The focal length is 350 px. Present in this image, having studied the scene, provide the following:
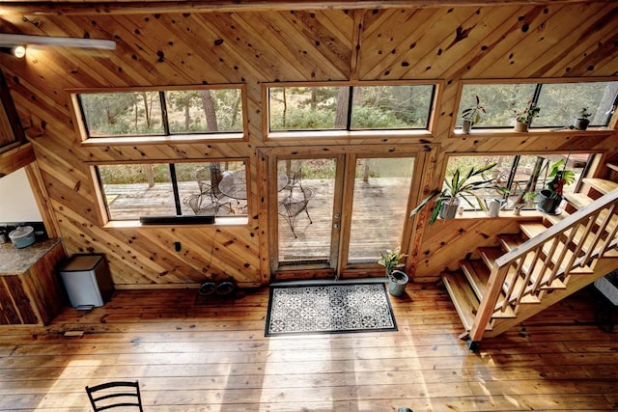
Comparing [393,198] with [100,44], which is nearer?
[100,44]

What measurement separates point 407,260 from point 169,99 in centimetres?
369

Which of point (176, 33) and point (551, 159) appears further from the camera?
point (551, 159)

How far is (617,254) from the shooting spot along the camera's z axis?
3.51m

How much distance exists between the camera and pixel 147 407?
3.39m

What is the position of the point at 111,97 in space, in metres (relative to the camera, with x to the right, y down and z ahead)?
(-2.18, -1.19, 3.86)

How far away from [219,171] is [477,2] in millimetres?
3219

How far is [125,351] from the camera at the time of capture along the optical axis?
397 cm

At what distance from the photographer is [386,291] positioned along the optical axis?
4.91 metres

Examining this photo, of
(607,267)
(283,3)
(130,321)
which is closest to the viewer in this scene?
(283,3)

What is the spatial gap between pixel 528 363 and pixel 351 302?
208 centimetres

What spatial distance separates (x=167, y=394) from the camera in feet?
11.6

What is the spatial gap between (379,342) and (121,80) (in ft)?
13.4

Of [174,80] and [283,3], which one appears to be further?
[174,80]

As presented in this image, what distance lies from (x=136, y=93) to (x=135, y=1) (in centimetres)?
99

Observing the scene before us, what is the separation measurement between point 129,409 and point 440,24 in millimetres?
4871

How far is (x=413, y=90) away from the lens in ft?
13.1

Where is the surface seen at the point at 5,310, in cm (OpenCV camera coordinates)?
(-359, 123, 412)

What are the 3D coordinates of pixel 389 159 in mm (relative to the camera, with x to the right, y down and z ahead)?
(1002, -576, 4336)

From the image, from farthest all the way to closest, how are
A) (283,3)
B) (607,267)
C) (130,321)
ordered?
(130,321) > (607,267) > (283,3)

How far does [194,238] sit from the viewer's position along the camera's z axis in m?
4.61

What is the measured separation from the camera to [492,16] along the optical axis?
11.5 feet

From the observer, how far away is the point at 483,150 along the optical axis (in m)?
4.22
